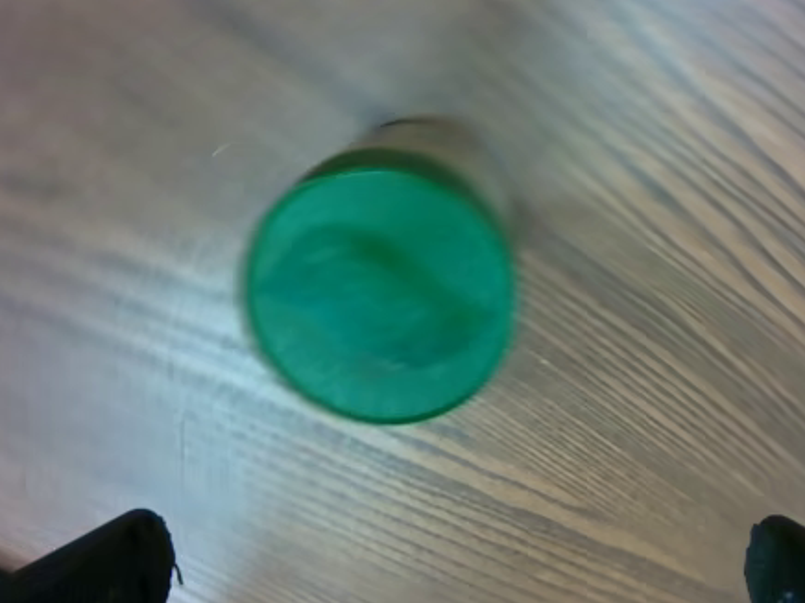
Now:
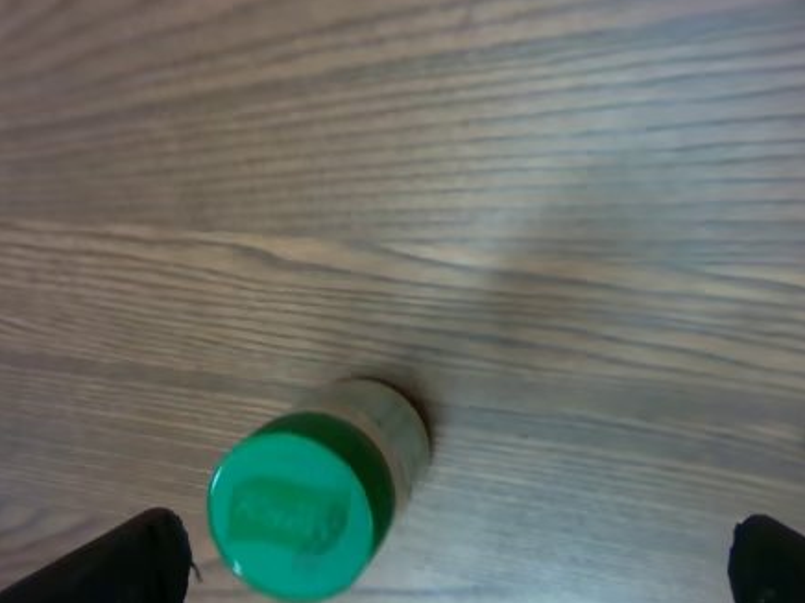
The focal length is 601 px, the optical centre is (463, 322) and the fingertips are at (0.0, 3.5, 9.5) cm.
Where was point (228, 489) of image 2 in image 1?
[295, 229]
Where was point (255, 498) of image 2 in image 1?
[336, 258]
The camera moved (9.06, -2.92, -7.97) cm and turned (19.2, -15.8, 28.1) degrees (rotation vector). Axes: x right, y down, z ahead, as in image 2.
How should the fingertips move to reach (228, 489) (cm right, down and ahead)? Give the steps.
Match in image 1: (295, 229)
Lens distortion: small
Corrected for the turn = (295, 229) rotated by (-19.2, 15.8, -28.1) degrees = (484, 474)
Disparity in x = 484 - 228 = 256 px
Pixels from centre = 484 - 463 = 21 px
Depth = (focal length * move right - pixels from centre * move ahead) / disparity = (601 * 9.06 - 21 * (-7.97)) / 256 = (5445.06 - (-167.37)) / 256 = 5612.43 / 256 = 21.9 cm
Right of the camera = (x - centre x) * depth / focal length = (228 - 463) * 21.9 / 601 = -8.6 cm
Down from the camera = (y - centre y) * depth / focal length = (489 - 322) * 21.9 / 601 = 6.1 cm
Offset = (right, down, depth) - fingertips = (-8.6, 6.1, 21.9) - (0.0, 3.5, 9.5) = (-8.6, 2.6, 12.4) cm
Would the fingertips close on that exact spot? no
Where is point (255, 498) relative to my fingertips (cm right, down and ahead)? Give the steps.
Match in image 1: (336, 258)
Lens distortion: small
Corrected for the turn = (336, 258) rotated by (-19.2, 15.8, -28.1) degrees = (532, 483)
Disparity in x = 532 - 255 = 277 px
Pixels from centre = 532 - 463 = 69 px
Depth = (focal length * move right - pixels from centre * move ahead) / disparity = (601 * 9.06 - 69 * (-7.97)) / 277 = (5445.06 - (-549.93)) / 277 = 5994.99 / 277 = 21.6 cm
Right of the camera = (x - centre x) * depth / focal length = (255 - 463) * 21.6 / 601 = -7.5 cm
Down from the camera = (y - centre y) * depth / focal length = (498 - 322) * 21.6 / 601 = 6.3 cm
Offset = (right, down, depth) - fingertips = (-7.5, 6.3, 21.6) - (0.0, 3.5, 9.5) = (-7.5, 2.8, 12.1) cm
Would the fingertips close on that exact spot? no
